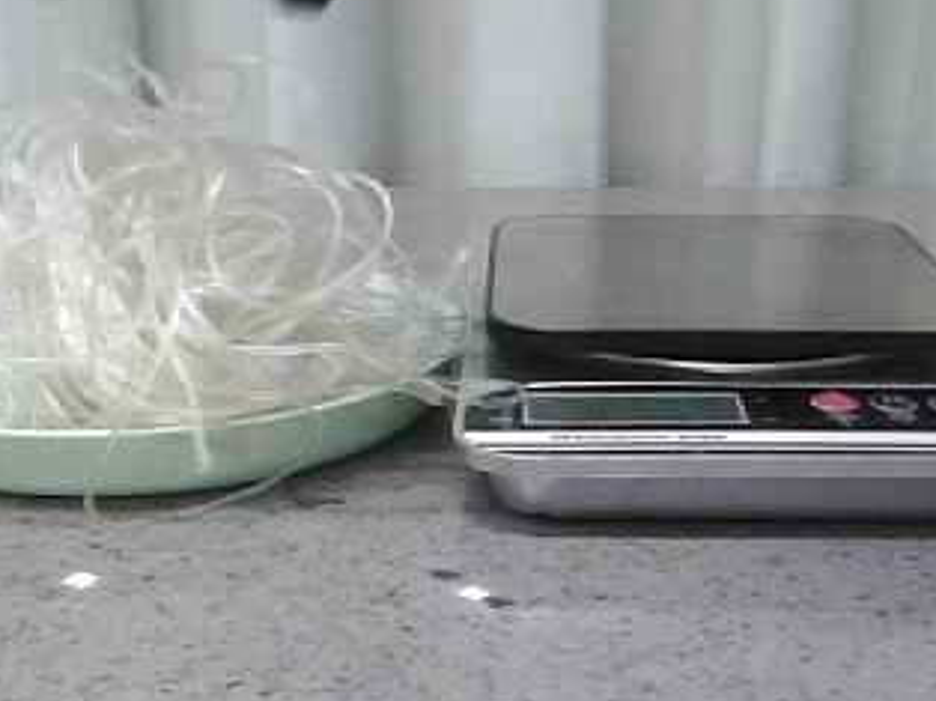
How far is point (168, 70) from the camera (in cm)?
80.5
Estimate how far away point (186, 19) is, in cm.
79.5
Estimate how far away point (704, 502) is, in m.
0.342
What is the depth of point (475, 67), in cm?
76.8
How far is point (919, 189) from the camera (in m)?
0.813
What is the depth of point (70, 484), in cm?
35.1
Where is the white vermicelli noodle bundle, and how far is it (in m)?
(70, 263), 0.346 m
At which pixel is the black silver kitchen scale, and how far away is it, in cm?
(719, 365), 37.9 cm
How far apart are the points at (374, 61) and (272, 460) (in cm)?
48.6
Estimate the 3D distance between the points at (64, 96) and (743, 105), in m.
0.360
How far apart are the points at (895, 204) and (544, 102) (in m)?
0.209
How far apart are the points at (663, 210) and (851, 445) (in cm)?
53.7
